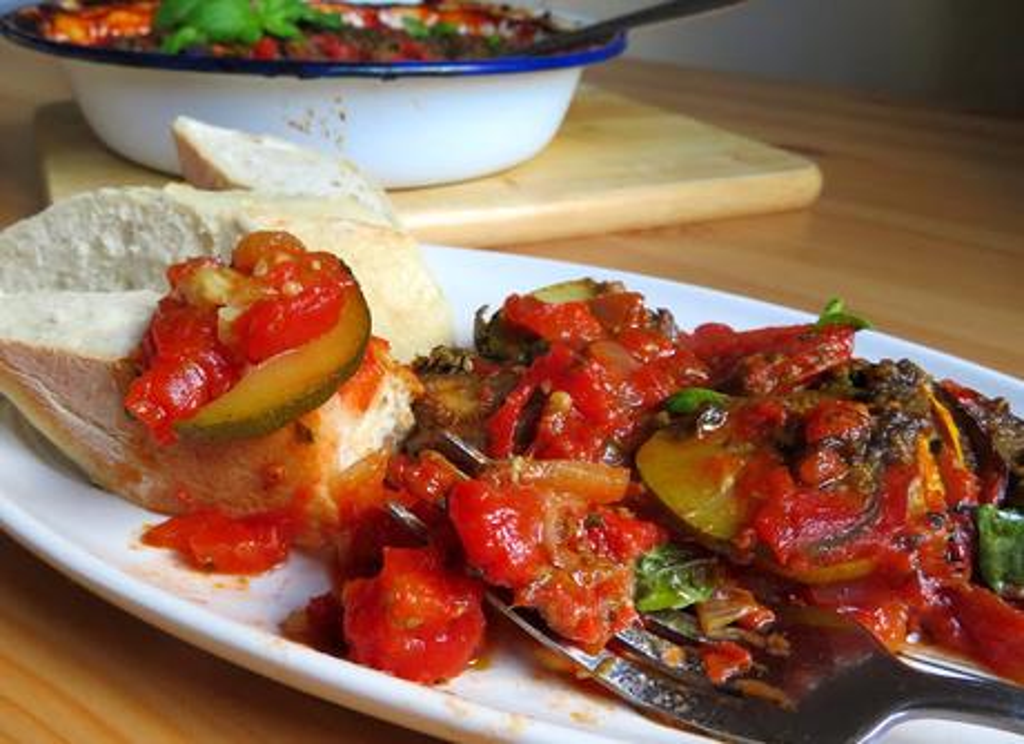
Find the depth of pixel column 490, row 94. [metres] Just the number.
0.757

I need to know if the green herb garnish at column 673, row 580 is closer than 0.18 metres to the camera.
No

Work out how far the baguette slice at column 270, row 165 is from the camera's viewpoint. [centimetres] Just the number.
64.0

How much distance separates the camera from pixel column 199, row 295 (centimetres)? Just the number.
47.0

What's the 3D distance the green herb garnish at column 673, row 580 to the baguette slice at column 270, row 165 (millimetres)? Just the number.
255

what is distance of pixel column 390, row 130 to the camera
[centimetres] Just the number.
74.8

